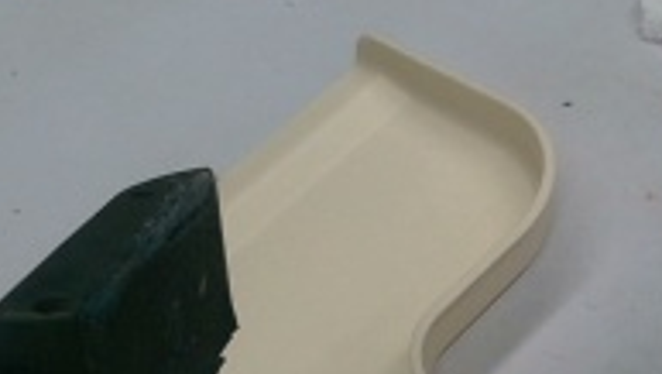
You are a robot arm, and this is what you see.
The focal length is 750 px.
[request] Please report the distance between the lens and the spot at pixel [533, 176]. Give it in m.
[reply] 0.194
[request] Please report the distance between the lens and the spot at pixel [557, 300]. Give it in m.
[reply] 0.179
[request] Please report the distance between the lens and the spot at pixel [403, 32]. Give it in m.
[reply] 0.272
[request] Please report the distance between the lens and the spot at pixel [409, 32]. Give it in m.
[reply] 0.271
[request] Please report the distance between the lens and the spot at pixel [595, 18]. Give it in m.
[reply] 0.245
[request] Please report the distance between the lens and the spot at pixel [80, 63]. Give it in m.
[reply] 0.322
